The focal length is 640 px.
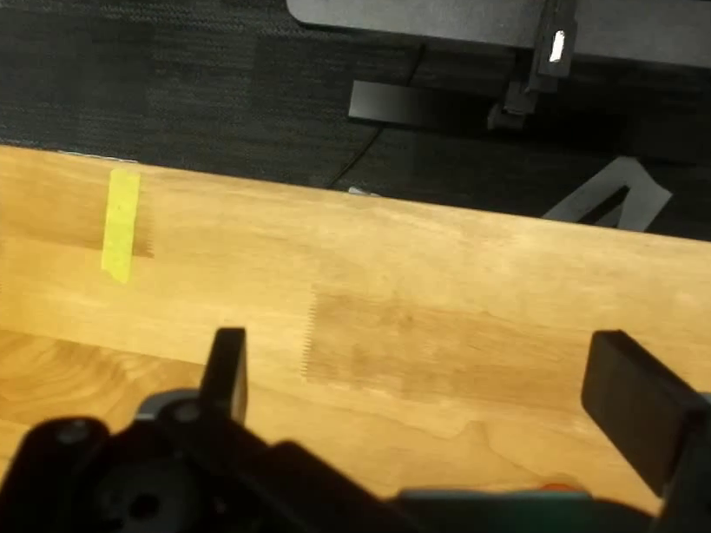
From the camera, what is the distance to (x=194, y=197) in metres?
0.496

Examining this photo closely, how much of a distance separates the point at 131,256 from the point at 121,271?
15 mm

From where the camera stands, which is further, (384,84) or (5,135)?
(5,135)

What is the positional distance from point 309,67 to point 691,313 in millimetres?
978

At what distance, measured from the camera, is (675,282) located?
46.8 centimetres

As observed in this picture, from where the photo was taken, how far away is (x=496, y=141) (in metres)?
1.250

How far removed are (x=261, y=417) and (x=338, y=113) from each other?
89.3 centimetres

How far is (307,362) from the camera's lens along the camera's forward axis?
0.493 metres

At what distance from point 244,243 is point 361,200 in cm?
9.7

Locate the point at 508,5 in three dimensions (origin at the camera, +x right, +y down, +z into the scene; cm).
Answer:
(10.3, -17.8, 44.9)

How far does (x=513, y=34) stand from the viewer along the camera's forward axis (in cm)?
45.1

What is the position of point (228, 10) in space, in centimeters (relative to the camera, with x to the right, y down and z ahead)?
(-26.0, -52.1, 129.0)

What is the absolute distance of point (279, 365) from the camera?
49.5 centimetres

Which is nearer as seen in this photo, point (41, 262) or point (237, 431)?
point (237, 431)

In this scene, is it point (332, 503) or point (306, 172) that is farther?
point (306, 172)

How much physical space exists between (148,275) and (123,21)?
1013 mm

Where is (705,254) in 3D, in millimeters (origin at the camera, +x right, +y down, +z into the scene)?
(240, -8, 466)

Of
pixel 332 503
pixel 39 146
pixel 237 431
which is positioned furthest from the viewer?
pixel 39 146

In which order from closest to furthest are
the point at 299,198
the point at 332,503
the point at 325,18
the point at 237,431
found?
the point at 332,503 → the point at 237,431 → the point at 325,18 → the point at 299,198

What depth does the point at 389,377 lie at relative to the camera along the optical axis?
1.598 ft

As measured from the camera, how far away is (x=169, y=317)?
50.2 centimetres

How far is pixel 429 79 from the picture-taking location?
1.265 metres

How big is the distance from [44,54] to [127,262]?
1.058m
